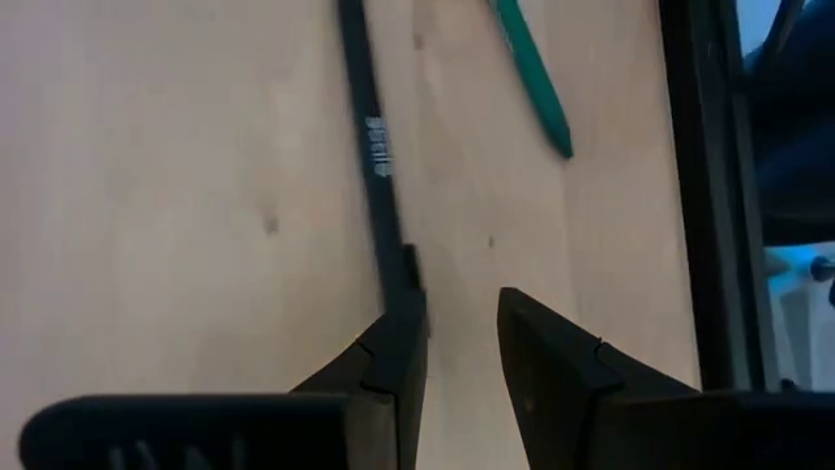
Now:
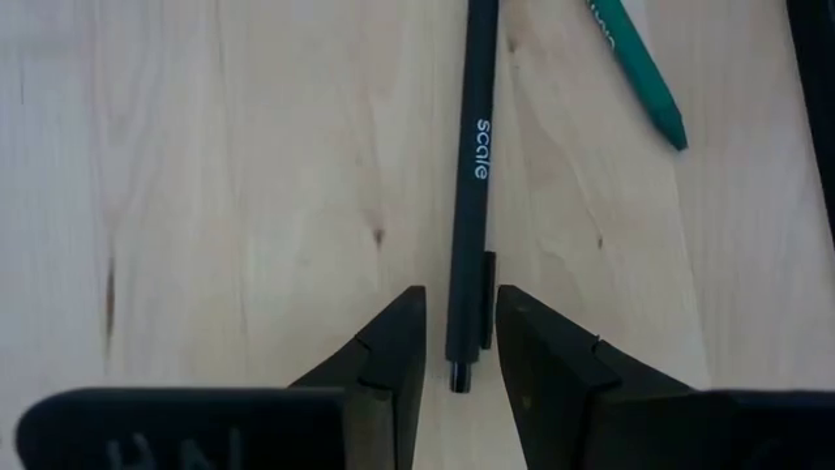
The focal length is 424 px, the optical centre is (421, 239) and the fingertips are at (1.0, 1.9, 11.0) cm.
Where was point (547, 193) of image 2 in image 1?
[444, 192]
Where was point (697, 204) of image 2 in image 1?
[579, 210]
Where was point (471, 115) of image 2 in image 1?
[363, 113]
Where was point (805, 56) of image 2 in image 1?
[674, 84]
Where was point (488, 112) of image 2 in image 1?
[377, 111]
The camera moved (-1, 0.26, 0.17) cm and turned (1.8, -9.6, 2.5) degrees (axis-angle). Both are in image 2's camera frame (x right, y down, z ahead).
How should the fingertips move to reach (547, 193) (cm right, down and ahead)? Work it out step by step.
Same point in image 1: (444, 192)
Lens distortion: small
Corrected for the turn = (444, 192) rotated by (-1.8, 9.6, -2.5) degrees = (515, 202)
Parallax in x = 515 − 547 = -32 px
Pixels from centre = 515 − 421 = 94 px
Depth = (focal length × move right − pixels from centre × move ahead) ÷ parallax = (424 × (-1) − 94 × 0.17) ÷ (-32) = (-424 − 15.98) ÷ (-32) = -439.98 ÷ (-32) = 13.7 cm
Right of the camera = (x − centre x) × depth ÷ focal length = (547 − 421) × 13.7 ÷ 424 = 4.1 cm
Down from the camera = (y − centre y) × depth ÷ focal length = (193 − 239) × 13.7 ÷ 424 = -1.5 cm
Offset = (right, down, depth) − fingertips = (4.1, -1.5, 13.7) − (1.0, 1.9, 11.0) = (3.1, -3.4, 2.7) cm
Would closing now pinch that exact spot? no
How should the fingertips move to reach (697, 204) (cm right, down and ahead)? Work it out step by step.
Same point in image 1: (579, 210)
Lens distortion: small
Corrected for the turn = (579, 210) rotated by (-1.8, 9.6, -2.5) degrees = (664, 213)
Parallax in x = 664 − 697 = -33 px
Pixels from centre = 664 − 421 = 243 px
Depth = (focal length × move right − pixels from centre × move ahead) ÷ parallax = (424 × (-1) − 243 × 0.17) ÷ (-33) = (-424 − 41.31) ÷ (-33) = -465.31 ÷ (-33) = 14.1 cm
Right of the camera = (x − centre x) × depth ÷ focal length = (697 − 421) × 14.1 ÷ 424 = 9.2 cm
Down from the camera = (y − centre y) × depth ÷ focal length = (204 − 239) × 14.1 ÷ 424 = -1.2 cm
Offset = (right, down, depth) − fingertips = (9.2, -1.2, 14.1) − (1.0, 1.9, 11.0) = (8.2, -3.1, 3.1) cm
Would closing now pinch that exact spot? no
